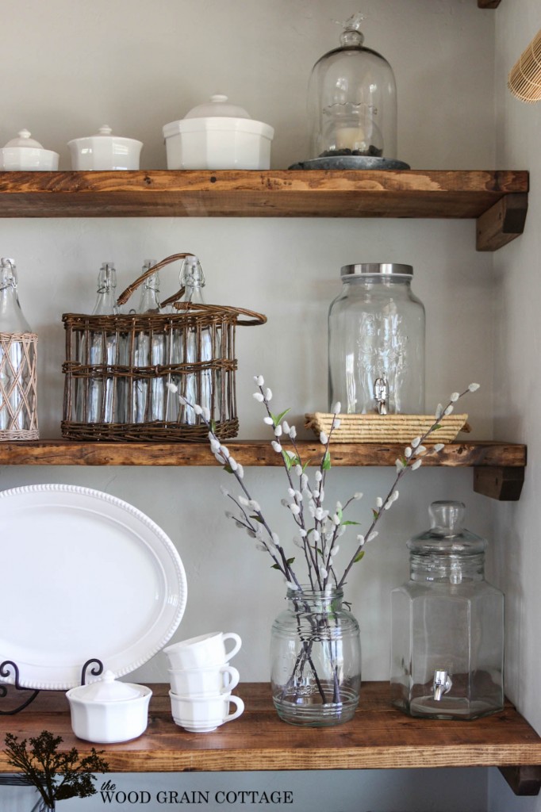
Question: will need to grip the wicker basket with handle @ (143,382), how wide is it
A rough figure will do.
Answer: 1 ft.

Question: 1 ft of clearance, enough for the glass cloche dome @ (353,105)? Answer yes or no.
Answer: Yes.

Question: What's the distance from my viewpoint to the wicker basket with handle @ (143,382)? A rough figure will do.
Answer: 7 ft.

Question: Checking: how far is the glass cloche dome @ (353,105) from the wicker basket with handle @ (143,382)? A rough figure will do.
Answer: 2 ft.

